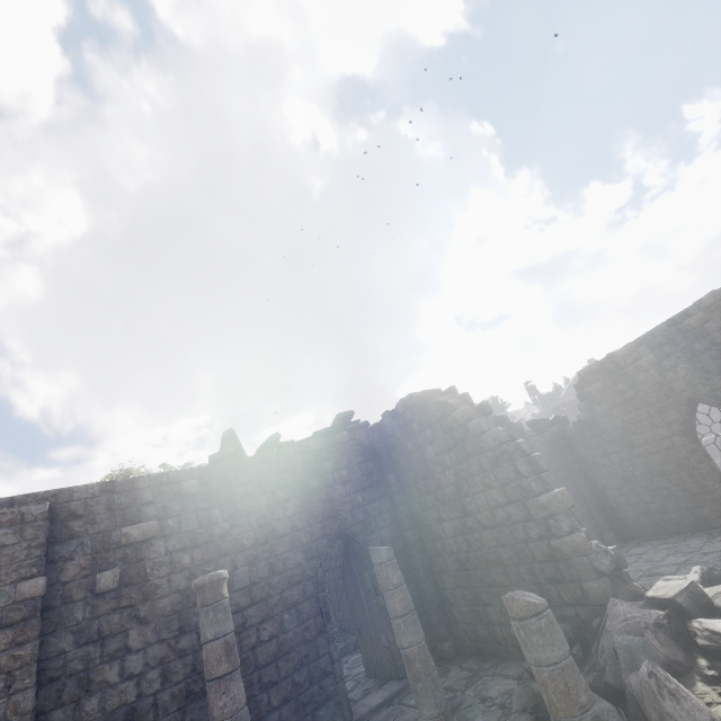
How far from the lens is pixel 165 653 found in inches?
303

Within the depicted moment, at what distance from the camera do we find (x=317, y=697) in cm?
841

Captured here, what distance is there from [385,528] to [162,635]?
20.2ft

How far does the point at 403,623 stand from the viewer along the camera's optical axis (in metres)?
7.24

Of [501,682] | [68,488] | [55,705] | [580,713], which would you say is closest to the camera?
[580,713]

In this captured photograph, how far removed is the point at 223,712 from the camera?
546 cm

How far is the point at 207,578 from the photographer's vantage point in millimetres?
6195

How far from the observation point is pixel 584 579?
697 cm

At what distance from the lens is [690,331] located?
12789 mm

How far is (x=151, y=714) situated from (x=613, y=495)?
16896 mm

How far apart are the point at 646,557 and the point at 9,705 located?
16.8m

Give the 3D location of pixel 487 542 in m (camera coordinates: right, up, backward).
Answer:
(3.12, -4.48, -8.88)

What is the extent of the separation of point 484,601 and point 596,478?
986cm

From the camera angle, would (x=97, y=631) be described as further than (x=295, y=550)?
No

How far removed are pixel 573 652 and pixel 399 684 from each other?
16.0 ft

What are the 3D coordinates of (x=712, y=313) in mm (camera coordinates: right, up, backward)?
(11978, 1591, -12266)

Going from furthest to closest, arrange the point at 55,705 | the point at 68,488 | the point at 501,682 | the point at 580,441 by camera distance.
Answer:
the point at 580,441, the point at 68,488, the point at 501,682, the point at 55,705

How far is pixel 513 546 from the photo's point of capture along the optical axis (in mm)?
8281

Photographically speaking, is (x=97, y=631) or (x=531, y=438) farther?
(x=531, y=438)

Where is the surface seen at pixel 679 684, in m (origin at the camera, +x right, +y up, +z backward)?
(3.99, -4.04, -4.50)

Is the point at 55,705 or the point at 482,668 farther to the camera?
the point at 482,668

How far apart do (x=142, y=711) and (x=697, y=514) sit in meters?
17.4

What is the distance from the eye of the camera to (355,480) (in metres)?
11.7
